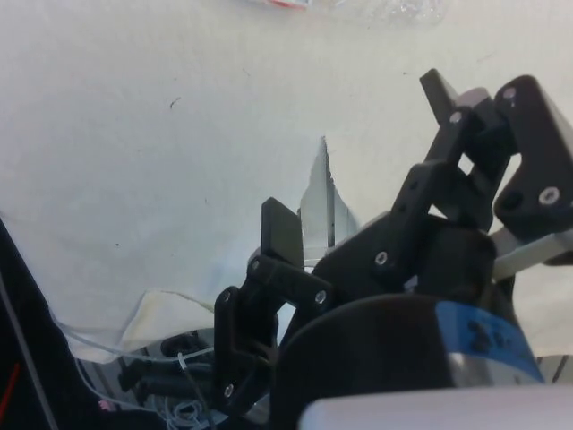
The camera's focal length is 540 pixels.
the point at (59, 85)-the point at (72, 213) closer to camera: point at (59, 85)
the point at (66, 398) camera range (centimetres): 93.8
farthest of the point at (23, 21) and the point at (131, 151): point at (131, 151)
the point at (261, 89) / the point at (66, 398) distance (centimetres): 68.7
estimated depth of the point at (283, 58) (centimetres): 51.2
